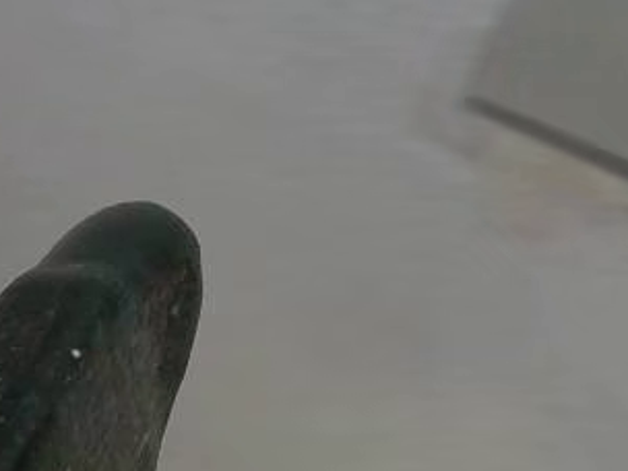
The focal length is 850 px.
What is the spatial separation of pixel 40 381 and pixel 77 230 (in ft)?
0.098

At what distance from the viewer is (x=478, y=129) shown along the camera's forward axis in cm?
36.8

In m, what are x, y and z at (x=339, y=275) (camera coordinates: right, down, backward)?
(0.013, 0.019, -0.403)

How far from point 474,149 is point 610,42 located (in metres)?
0.075

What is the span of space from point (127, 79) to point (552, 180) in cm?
19.6

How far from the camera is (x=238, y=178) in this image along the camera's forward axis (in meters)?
0.392

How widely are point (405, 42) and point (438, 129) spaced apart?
41 millimetres

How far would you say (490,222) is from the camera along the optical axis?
0.384 m

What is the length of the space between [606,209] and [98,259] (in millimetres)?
329

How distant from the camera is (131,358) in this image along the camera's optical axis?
8.1 cm

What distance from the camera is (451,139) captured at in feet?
1.219

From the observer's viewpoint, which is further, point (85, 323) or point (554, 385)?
point (554, 385)

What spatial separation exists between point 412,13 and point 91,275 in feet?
0.978

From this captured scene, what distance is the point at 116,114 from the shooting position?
388 mm

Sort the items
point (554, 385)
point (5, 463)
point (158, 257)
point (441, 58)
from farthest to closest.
point (554, 385)
point (441, 58)
point (158, 257)
point (5, 463)

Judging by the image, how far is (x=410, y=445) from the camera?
0.433 meters

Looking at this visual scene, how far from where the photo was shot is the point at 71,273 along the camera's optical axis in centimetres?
8.0

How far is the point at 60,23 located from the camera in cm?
37.6

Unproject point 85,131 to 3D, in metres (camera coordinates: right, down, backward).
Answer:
(-0.103, -0.048, -0.393)

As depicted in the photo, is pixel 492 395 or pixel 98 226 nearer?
pixel 98 226

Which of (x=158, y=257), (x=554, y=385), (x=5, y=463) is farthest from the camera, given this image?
(x=554, y=385)

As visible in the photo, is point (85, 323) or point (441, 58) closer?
point (85, 323)

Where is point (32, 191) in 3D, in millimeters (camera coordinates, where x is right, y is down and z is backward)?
(-130, -21, -407)
